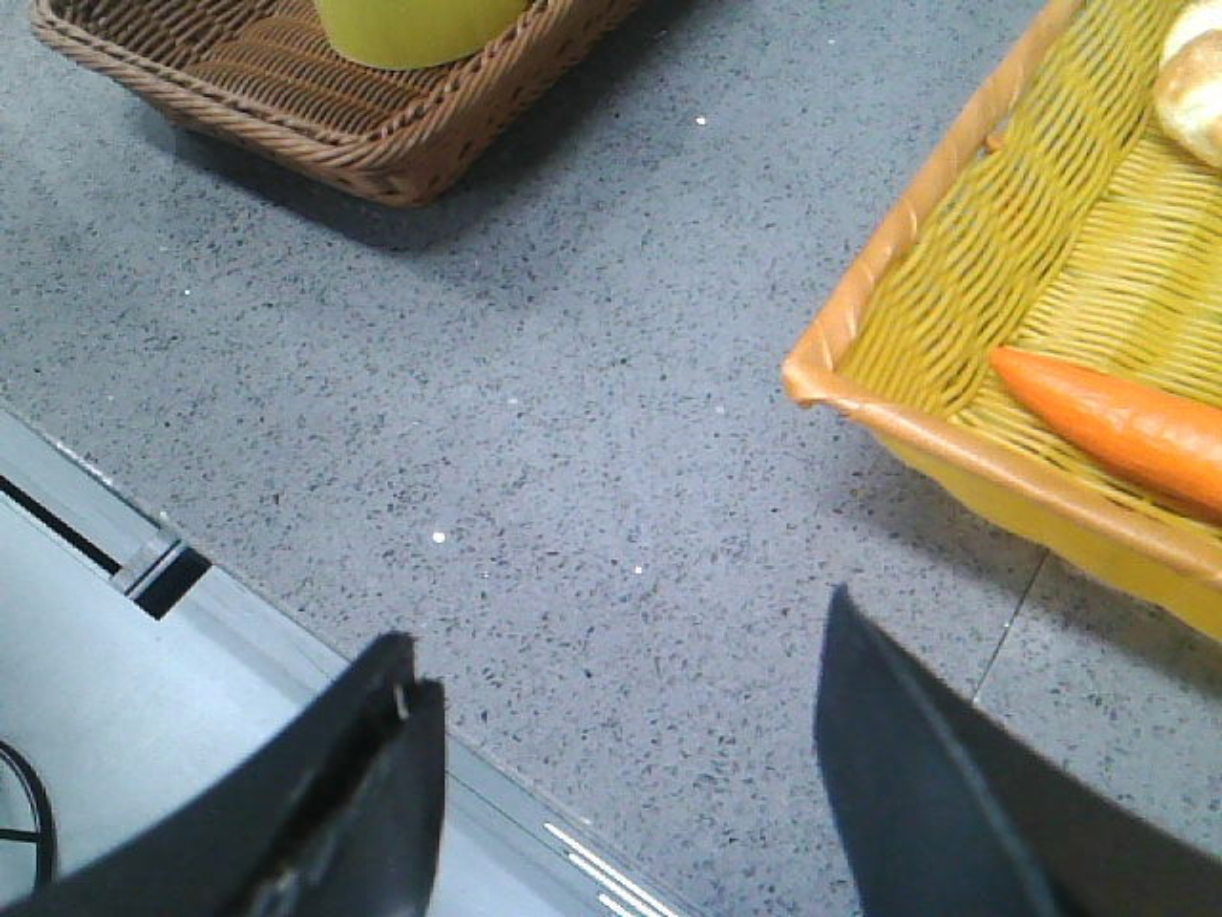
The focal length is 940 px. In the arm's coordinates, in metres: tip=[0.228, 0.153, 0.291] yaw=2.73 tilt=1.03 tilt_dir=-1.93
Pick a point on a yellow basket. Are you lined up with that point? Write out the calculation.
Yellow basket: pixel (1054, 230)
Going straight down, the gripper lands: below the image
Gap right in the image ≈ 0.151 m
Gap up in the image ≈ 0.233 m
Image right, in the arm's axes = (cos(yaw), sin(yaw)) = (cos(2.73), sin(2.73)) = (-0.916, 0.400)
Image up, in the arm's axes = (-sin(yaw), cos(yaw)) = (-0.400, -0.916)
Move = gap right × image right + gap up × image up = 0.151 × (-0.916, 0.400) + 0.233 × (-0.400, -0.916) = (-0.232, -0.153) m
Goal = tip + move = (0.228, 0.153) + (-0.232, -0.153) = (-0.004, 0.000) m
Length of the move = √((-0.232)² + (-0.153)²) = 0.278 m
Lined up (within 0.02 m)? 0.278 ≥ 0.02, so no
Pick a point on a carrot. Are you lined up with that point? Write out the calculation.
Carrot: pixel (1156, 438)
Going straight down, the gripper lands: below the image
Gap right in the image ≈ 0.145 m
Gap up in the image ≈ 0.125 m
Image right, in the arm's axes = (cos(yaw), sin(yaw)) = (cos(2.73), sin(2.73)) = (-0.916, 0.400)
Image up, in the arm's axes = (-sin(yaw), cos(yaw)) = (-0.400, -0.916)
Move = gap right × image right + gap up × image up = 0.145 × (-0.916, 0.400) + 0.125 × (-0.400, -0.916) = (-0.183, -0.057) m
Goal = tip + move = (0.228, 0.153) + (-0.183, -0.057) = (0.045, 0.096) m
Length of the move = √((-0.183)² + (-0.057)²) = 0.192 m
Lined up (within 0.02 m)? 0.192 ≥ 0.02, so no
